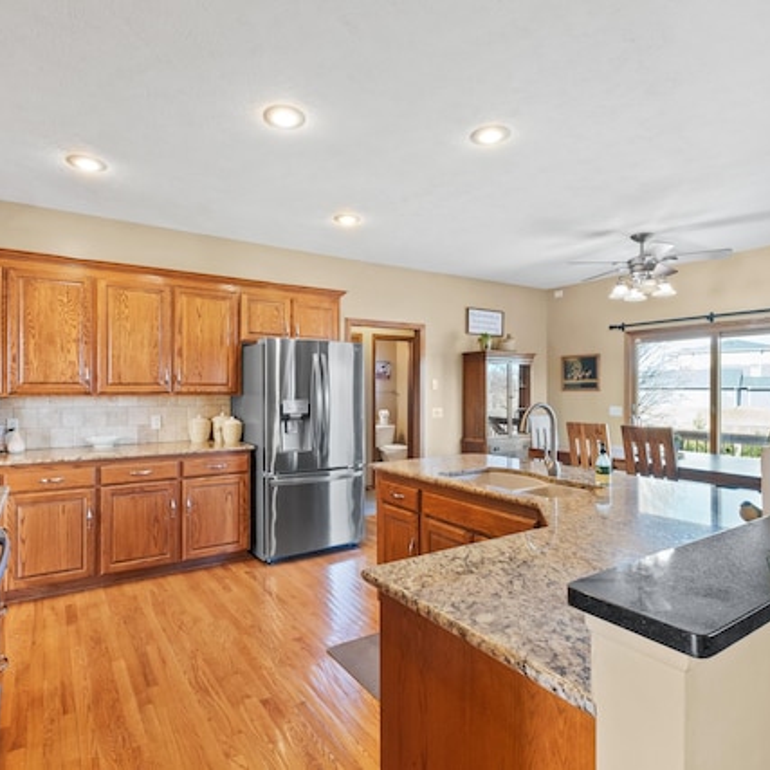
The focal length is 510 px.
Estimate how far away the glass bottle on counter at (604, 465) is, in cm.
236.5
